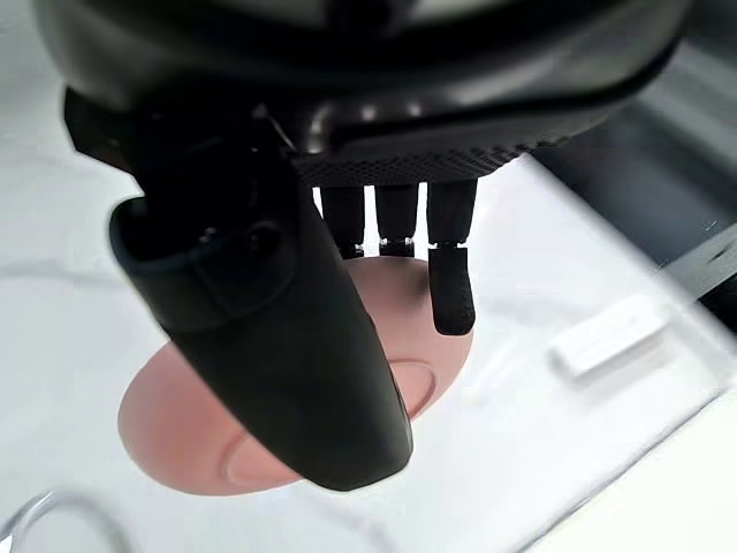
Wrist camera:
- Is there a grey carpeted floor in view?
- No
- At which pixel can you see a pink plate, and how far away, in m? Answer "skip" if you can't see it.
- <196, 451>, 0.13 meters
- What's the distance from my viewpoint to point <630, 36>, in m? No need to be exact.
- The camera is 0.05 meters from point <630, 36>.
